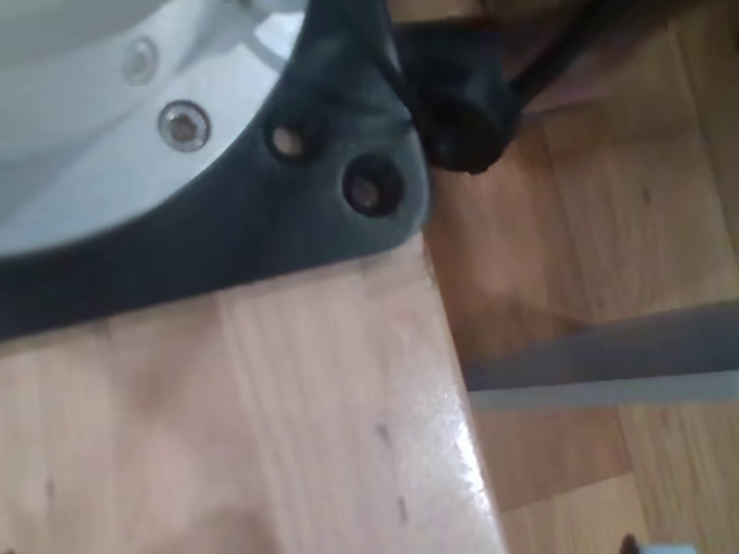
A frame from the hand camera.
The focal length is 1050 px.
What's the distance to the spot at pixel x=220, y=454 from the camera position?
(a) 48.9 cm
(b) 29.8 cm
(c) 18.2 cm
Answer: c
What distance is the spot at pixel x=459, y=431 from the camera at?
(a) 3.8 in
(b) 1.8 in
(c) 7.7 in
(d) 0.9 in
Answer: c
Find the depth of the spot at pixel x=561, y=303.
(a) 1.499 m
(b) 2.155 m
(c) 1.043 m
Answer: c
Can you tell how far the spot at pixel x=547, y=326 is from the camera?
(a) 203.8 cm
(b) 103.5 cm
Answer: b
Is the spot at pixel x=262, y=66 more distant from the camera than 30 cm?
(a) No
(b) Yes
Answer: a
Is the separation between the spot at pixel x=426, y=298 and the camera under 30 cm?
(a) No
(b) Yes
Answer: b
